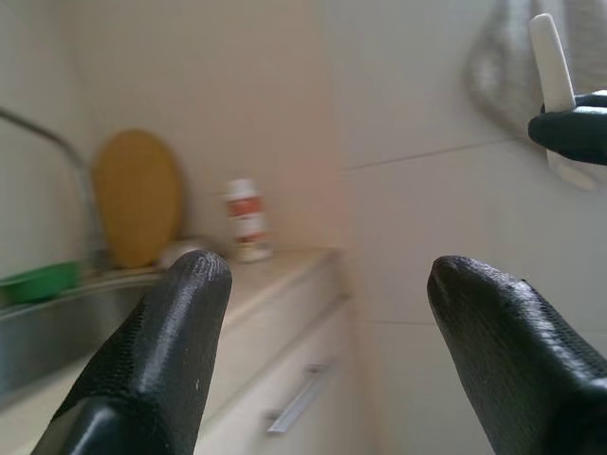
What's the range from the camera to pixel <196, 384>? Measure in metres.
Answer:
0.073
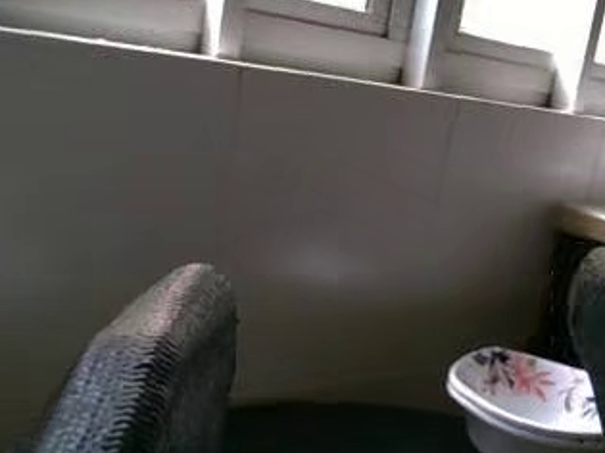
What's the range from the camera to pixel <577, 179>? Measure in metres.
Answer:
0.714
